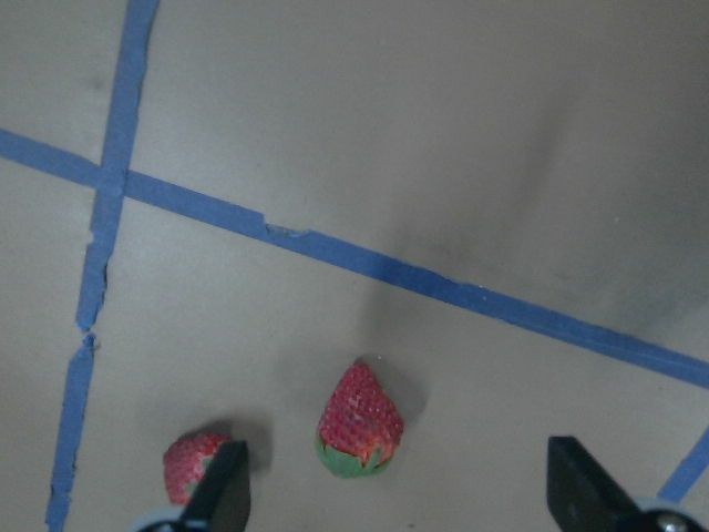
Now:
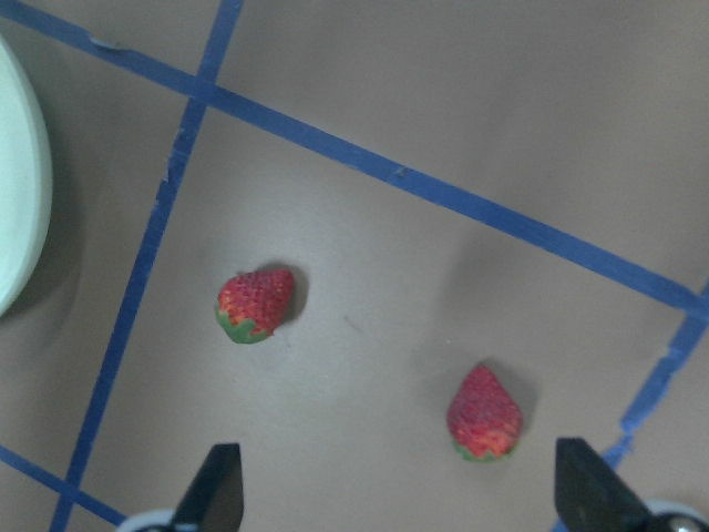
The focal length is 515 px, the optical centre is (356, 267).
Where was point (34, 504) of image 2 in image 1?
out of view
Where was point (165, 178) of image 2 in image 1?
out of view
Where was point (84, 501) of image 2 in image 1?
out of view
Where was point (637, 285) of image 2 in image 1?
[33, 161]
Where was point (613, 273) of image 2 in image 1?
[3, 149]
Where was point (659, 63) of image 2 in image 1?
out of view
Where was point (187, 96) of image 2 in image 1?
out of view
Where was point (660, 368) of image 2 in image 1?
[93, 255]
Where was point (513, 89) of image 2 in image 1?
out of view
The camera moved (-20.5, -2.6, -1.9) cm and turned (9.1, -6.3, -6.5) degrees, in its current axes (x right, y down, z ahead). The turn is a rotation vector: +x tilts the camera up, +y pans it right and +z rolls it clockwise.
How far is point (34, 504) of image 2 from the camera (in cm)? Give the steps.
Match in image 1: out of view, so can't triangulate
Depth by eye ≈ 29.8 cm
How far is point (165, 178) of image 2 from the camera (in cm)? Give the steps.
Match in image 1: out of view, so can't triangulate
Depth by eye ≈ 24.6 cm
